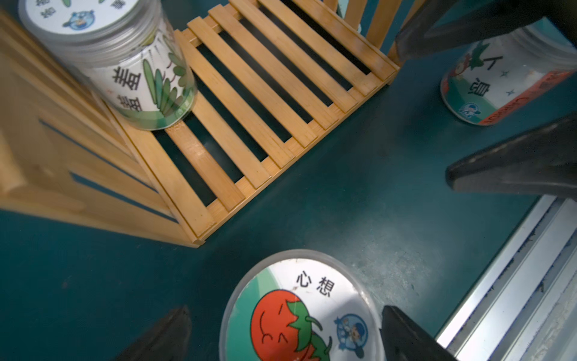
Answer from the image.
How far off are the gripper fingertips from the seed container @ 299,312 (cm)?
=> 0.7 cm
